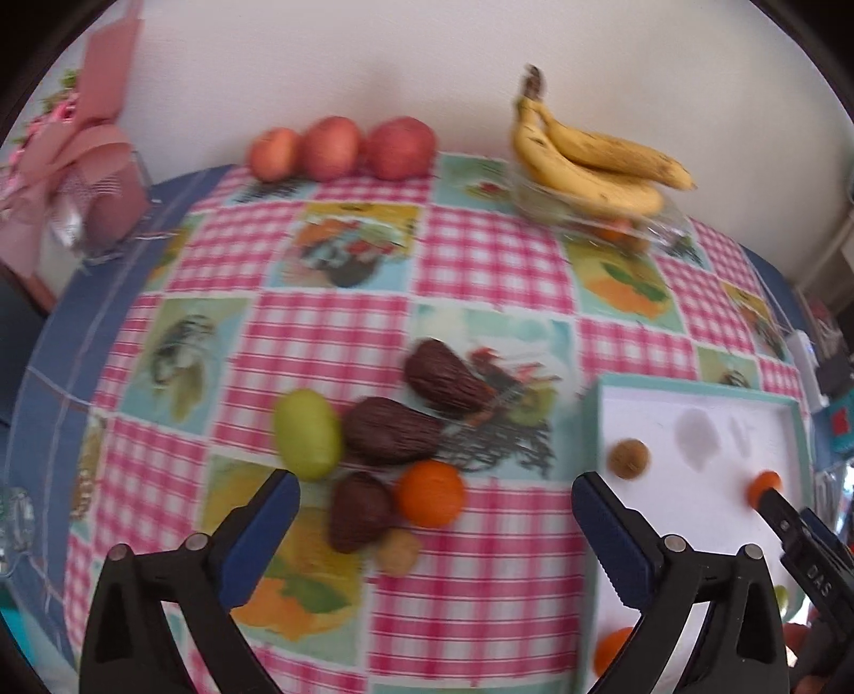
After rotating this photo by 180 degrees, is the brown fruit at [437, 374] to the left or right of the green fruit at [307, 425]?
left
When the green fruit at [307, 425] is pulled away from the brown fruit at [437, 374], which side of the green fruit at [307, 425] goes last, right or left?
right
